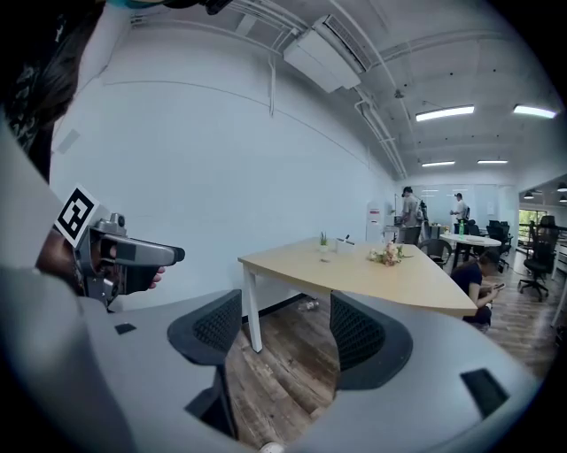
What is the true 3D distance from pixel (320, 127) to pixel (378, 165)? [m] approximately 2.958 m
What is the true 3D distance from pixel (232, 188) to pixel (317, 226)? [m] approximately 1.076 m
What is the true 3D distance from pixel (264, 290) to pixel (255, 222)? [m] approximately 0.668 m
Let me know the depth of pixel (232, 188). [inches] approximately 39.4 in
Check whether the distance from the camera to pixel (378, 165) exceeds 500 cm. no
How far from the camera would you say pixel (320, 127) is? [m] approximately 1.637 m
